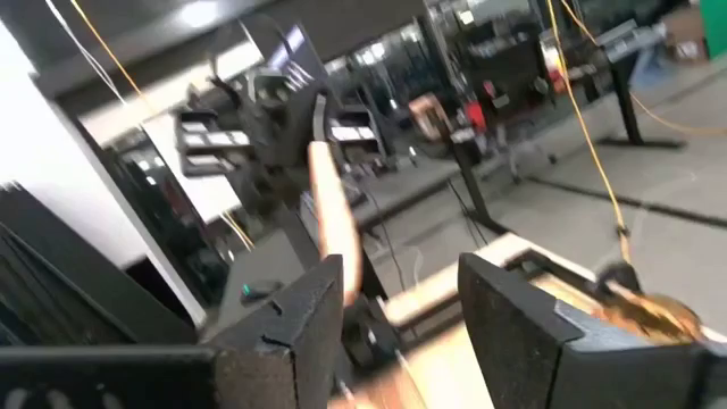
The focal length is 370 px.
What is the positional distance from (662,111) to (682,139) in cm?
78.3

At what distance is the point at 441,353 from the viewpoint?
61.7 centimetres

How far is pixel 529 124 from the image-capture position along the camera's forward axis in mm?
3583

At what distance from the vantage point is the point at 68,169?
2.89 metres

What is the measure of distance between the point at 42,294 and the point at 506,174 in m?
3.66

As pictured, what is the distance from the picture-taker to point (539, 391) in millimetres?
65

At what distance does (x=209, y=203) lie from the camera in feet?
9.94

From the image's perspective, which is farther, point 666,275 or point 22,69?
point 22,69

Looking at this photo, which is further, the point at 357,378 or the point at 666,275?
the point at 666,275

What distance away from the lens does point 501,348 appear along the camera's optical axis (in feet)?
0.26

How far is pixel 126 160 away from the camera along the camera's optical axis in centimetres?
309.1

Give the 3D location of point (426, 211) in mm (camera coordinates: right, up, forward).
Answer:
(527, -75, 3498)

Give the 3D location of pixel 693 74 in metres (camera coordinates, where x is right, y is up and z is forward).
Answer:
(3.209, 1.289, 3.627)

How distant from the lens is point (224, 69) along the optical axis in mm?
3101

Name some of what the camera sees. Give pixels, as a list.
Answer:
- handle (335, 216)

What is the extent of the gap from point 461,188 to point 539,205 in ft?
2.68

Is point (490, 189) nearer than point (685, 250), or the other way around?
point (685, 250)

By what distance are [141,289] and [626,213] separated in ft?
12.00
